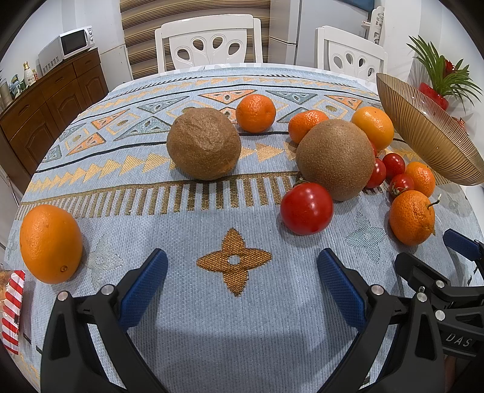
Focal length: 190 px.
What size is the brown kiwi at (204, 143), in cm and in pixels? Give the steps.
True span ≈ 5.1 cm
Edge pixels: (175, 163), (233, 125)
Span in pixels = √((233 − 175)² + (163 − 125)²) = 69 px
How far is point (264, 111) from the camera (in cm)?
16.6
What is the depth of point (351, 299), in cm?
6.4
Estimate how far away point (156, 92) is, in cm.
26.2
